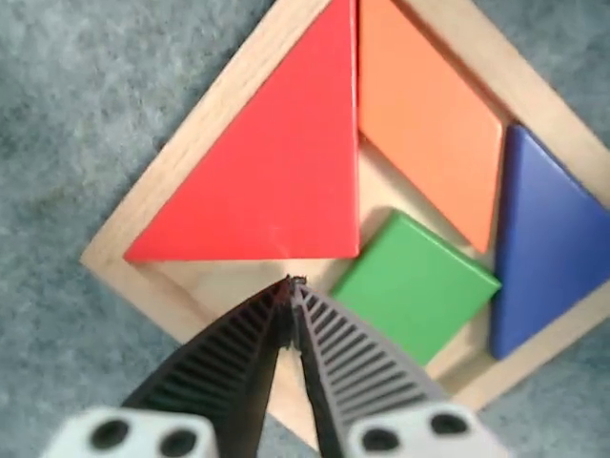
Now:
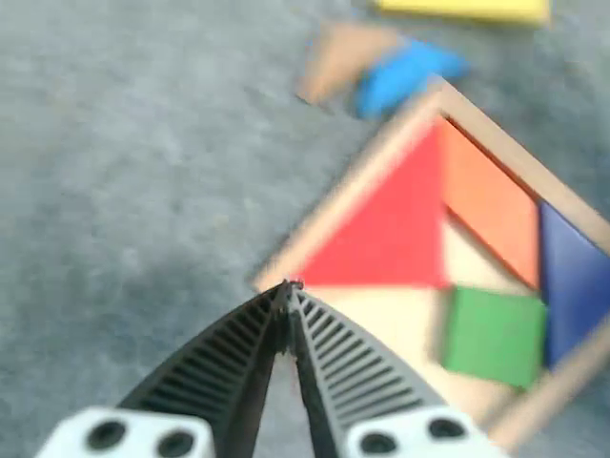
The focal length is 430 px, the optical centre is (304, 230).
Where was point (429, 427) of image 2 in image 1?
on the gripper
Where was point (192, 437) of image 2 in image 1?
on the gripper
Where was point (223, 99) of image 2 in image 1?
out of view
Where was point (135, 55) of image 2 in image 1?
out of view
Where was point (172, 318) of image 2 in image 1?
[16, 328]
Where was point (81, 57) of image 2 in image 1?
out of view
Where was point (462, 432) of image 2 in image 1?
on the gripper
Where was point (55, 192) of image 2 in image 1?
out of view
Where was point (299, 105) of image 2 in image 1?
out of view
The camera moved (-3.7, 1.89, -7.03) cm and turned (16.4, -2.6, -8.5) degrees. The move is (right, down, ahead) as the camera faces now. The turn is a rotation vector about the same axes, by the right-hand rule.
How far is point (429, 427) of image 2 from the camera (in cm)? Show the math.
In image 1: it moves with the camera, so can't triangulate
Depth ≈ 7.3 cm
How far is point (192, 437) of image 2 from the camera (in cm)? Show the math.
In image 1: it moves with the camera, so can't triangulate
Depth ≈ 7.1 cm
